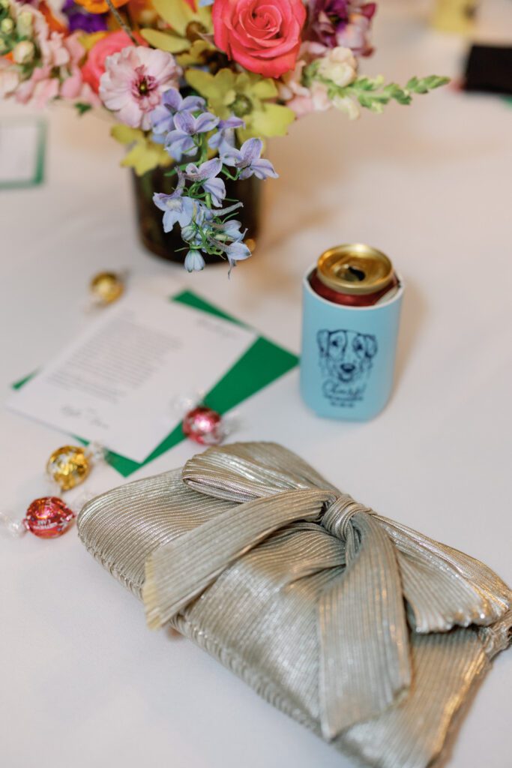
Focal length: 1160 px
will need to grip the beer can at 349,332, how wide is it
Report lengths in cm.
About 7 cm, judging by the image.
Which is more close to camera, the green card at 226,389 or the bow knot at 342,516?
The bow knot is closer to the camera.
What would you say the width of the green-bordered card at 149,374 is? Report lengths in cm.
I'd say 12 cm.
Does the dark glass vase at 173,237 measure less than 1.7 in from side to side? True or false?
false
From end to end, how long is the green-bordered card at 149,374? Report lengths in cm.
Probably 21 cm.
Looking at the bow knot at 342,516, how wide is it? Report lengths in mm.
Around 26 mm across.
